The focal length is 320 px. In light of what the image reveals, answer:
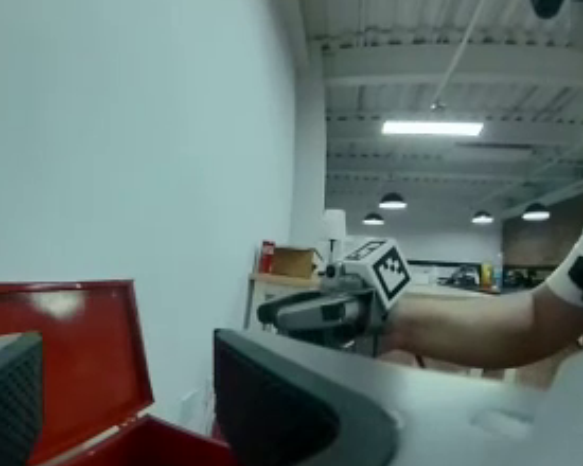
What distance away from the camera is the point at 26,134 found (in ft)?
0.842

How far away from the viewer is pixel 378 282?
0.421 meters

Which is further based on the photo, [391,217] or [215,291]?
[391,217]

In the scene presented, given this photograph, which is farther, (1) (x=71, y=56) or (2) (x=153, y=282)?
(2) (x=153, y=282)

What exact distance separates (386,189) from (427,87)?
197.7cm

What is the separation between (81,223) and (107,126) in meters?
0.157

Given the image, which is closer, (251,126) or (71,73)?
(71,73)

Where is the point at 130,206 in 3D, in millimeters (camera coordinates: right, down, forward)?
(-259, -40, 480)

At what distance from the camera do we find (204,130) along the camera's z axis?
76.7 cm

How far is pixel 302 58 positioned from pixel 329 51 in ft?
1.945

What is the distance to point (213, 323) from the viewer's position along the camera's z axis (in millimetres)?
942

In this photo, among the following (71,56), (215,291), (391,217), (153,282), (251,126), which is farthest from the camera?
(391,217)

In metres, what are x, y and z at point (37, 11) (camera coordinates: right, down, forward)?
(-0.275, -0.268, 0.237)

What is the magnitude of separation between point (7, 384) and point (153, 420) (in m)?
0.386

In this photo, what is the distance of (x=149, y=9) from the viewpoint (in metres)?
0.475

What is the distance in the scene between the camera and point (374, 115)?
12.852ft

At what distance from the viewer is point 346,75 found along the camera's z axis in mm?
2754

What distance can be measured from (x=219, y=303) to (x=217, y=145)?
483 millimetres

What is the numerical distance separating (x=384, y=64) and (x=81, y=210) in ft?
9.740

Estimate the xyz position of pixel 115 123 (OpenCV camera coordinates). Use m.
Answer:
(-0.259, -0.169, 0.418)

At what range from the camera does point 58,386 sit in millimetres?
268

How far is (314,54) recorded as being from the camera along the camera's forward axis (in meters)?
2.586

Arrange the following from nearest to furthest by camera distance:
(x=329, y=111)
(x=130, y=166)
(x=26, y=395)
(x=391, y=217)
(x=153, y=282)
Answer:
(x=26, y=395), (x=130, y=166), (x=153, y=282), (x=329, y=111), (x=391, y=217)
